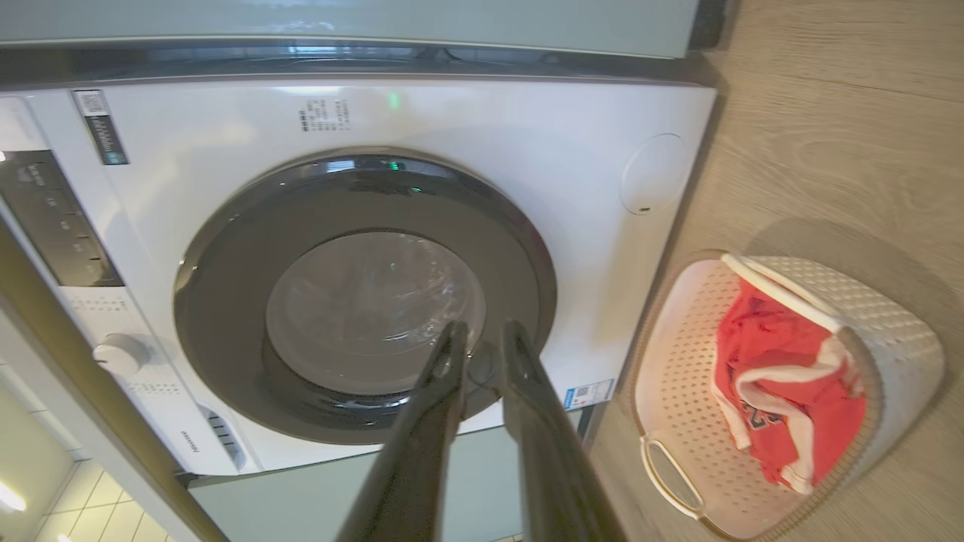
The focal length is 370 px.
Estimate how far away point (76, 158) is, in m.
0.351
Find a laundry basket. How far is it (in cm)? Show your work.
Position in the image: (718, 490)
Endpoints: (684, 512), (846, 276)
Apparent size = √((846 - 684)² + (512 - 276)²) = 286 px
Physical size ≈ 31.1 cm
Depth = focal length · physical size / apparent size = 370 · 31.1 / 286 = 40.2 cm
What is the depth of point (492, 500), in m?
0.901
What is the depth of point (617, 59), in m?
0.452
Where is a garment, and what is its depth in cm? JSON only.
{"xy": [788, 388], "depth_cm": 36.5}
